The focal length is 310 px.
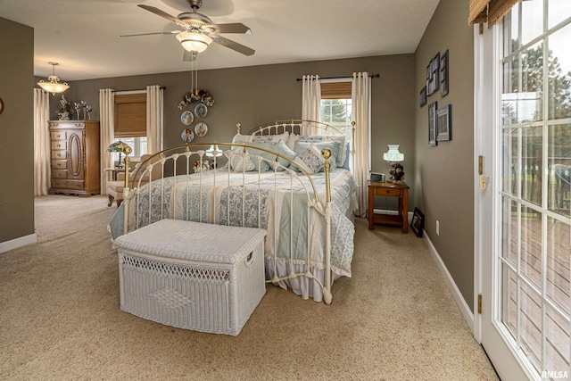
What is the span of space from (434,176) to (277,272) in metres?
1.97

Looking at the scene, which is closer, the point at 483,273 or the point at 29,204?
the point at 483,273

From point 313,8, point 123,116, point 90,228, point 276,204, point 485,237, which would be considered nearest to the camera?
point 485,237

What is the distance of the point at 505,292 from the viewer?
1503mm

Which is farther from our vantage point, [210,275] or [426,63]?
[426,63]

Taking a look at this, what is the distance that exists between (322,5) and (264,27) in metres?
0.83

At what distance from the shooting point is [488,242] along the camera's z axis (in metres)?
1.64

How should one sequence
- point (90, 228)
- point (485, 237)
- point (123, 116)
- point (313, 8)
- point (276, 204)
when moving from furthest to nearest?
point (123, 116), point (90, 228), point (313, 8), point (276, 204), point (485, 237)

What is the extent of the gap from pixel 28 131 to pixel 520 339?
4.78 metres

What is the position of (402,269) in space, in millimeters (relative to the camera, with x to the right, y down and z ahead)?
(1082, 724, 2861)

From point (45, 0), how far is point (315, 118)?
3528mm

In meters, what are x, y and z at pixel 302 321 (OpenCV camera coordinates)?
(0.11, 0.84, 1.98)

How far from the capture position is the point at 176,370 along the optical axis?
1.54 m

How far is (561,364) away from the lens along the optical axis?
1029 millimetres

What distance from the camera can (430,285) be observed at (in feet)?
8.20

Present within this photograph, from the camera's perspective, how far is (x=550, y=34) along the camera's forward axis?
1.07 m

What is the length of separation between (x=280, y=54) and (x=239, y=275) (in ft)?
12.7

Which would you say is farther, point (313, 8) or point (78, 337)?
point (313, 8)

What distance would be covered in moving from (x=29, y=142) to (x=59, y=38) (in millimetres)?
1512

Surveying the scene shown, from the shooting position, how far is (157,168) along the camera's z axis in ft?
18.7

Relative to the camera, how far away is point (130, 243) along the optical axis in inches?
75.6

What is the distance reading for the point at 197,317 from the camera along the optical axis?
6.02 ft

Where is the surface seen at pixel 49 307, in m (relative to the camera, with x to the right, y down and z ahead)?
(-1.63, 0.81, 2.14)
